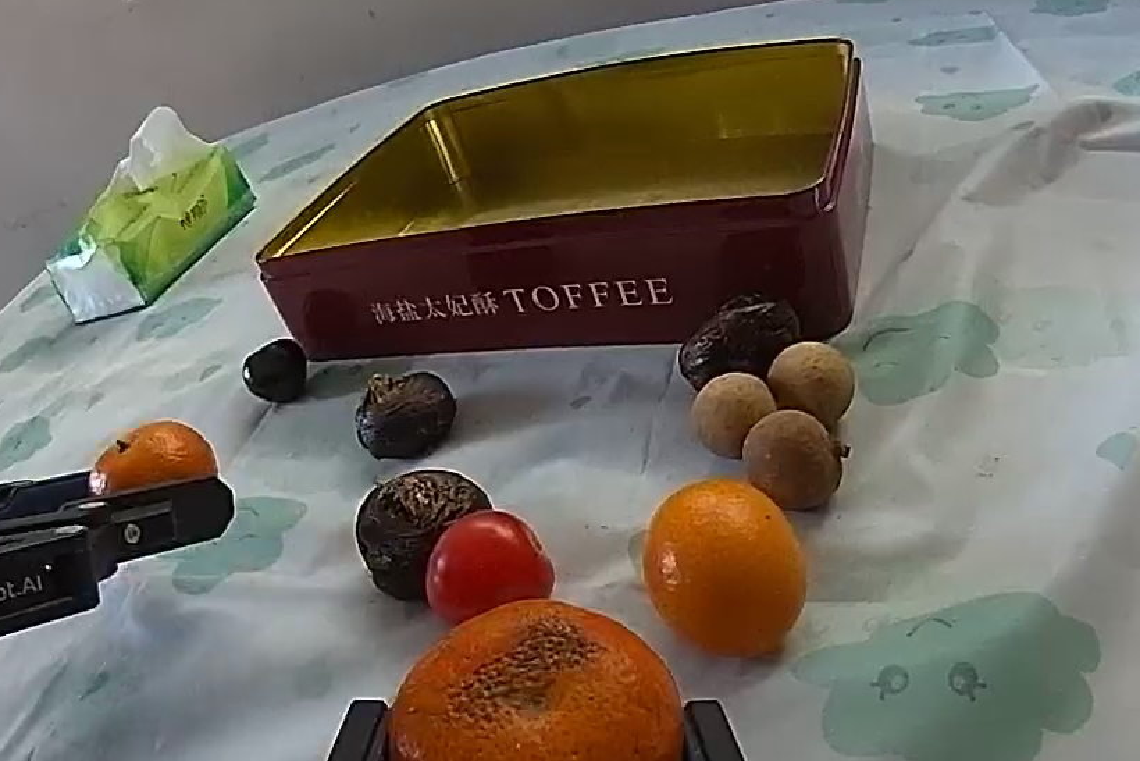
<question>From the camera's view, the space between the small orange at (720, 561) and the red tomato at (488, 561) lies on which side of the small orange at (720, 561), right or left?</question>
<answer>Left</answer>
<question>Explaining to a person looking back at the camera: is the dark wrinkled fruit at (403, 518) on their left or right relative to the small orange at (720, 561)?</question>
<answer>Right</answer>
